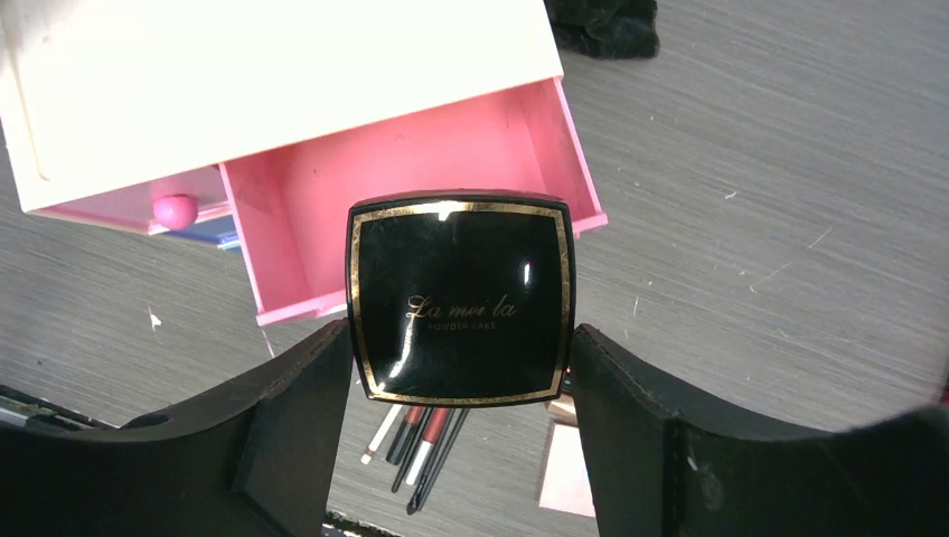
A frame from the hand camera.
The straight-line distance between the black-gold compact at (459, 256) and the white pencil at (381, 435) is 330mm.
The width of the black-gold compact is 66mm.
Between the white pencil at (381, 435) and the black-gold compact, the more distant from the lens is the white pencil.
